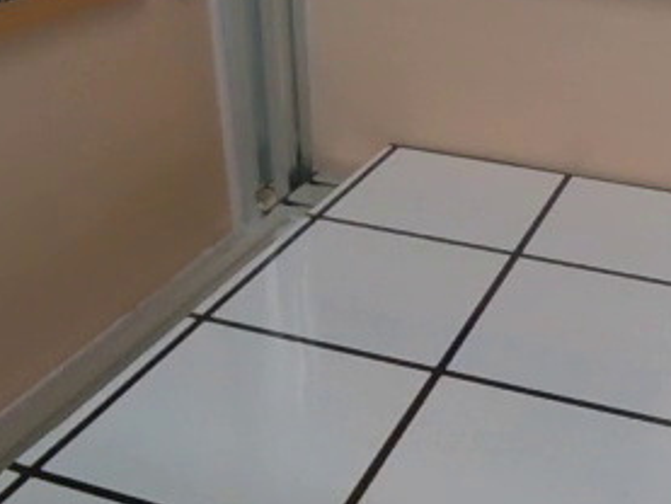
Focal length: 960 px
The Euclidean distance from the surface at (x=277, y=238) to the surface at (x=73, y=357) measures 10.4 cm.
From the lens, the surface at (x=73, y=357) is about 42.9 cm away.
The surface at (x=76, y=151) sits 43.7 cm from the camera.
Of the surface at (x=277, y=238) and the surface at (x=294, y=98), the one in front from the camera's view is the surface at (x=277, y=238).
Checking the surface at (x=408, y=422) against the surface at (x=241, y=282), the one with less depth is the surface at (x=408, y=422).
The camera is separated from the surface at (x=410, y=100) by 53.5 cm.
